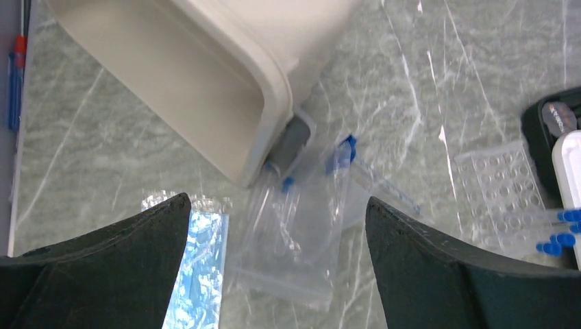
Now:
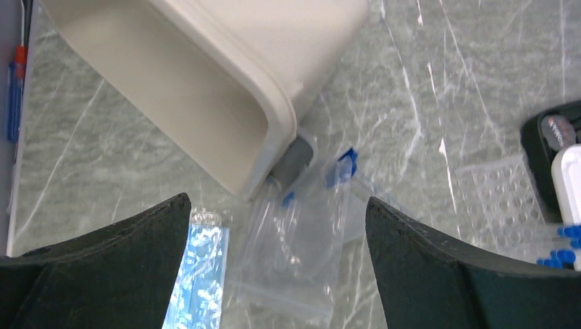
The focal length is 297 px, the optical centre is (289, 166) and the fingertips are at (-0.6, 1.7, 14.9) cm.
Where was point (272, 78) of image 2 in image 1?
[268, 52]
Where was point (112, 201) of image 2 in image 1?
[112, 189]
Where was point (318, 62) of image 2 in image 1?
[313, 39]
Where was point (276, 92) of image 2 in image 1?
[271, 66]
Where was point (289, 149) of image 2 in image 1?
[286, 131]
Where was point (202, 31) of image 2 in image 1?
[201, 10]
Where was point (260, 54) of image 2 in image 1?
[256, 29]
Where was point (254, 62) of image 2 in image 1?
[250, 36]
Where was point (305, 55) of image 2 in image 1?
[301, 32]
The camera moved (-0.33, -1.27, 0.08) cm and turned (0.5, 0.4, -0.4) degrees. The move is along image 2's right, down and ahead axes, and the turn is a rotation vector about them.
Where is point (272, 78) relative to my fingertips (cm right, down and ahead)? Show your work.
Same point in image 1: (268, 52)
Lens distortion: small
Corrected for the turn = (268, 52) rotated by (-0.5, -0.4, 0.4) degrees = (267, 55)
Disparity in y = 55 - 78 = -23 px
Pixels from centre = 55 - 166 = -111 px
Depth = (focal length × move down - pixels from centre × move ahead) / disparity = (297 × (-1.27) - (-111) × 0.08) / (-23) = (-377.19 - (-8.88)) / (-23) = -368.31 / (-23) = 16.0 cm
Right of the camera = (x - centre x) × depth / focal length = (272 - 289) × 16.0 / 297 = -0.9 cm
Down from the camera = (y - centre y) × depth / focal length = (78 - 166) × 16.0 / 297 = -4.7 cm
Offset = (right, down, depth) - fingertips = (-0.9, -4.7, 16.0) - (-0.6, 1.7, 14.9) = (-0.3, -6.4, 1.1) cm
Would closing now pinch that exact spot? no
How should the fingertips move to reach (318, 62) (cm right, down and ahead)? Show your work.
Same point in image 1: (313, 39)
Lens distortion: small
Corrected for the turn = (313, 39) rotated by (-0.5, -0.4, 0.4) degrees = (312, 42)
Disparity in y = 42 - 62 = -20 px
Pixels from centre = 42 - 166 = -124 px
Depth = (focal length × move down - pixels from centre × move ahead) / disparity = (297 × (-1.27) - (-124) × 0.08) / (-20) = (-377.19 - (-9.92)) / (-20) = -367.27 / (-20) = 18.4 cm
Right of the camera = (x - centre x) × depth / focal length = (318 - 289) × 18.4 / 297 = 1.8 cm
Down from the camera = (y - centre y) × depth / focal length = (62 - 166) × 18.4 / 297 = -6.4 cm
Offset = (right, down, depth) - fingertips = (1.8, -6.4, 18.4) - (-0.6, 1.7, 14.9) = (2.4, -8.1, 3.5) cm
Would closing now pinch that exact spot? no
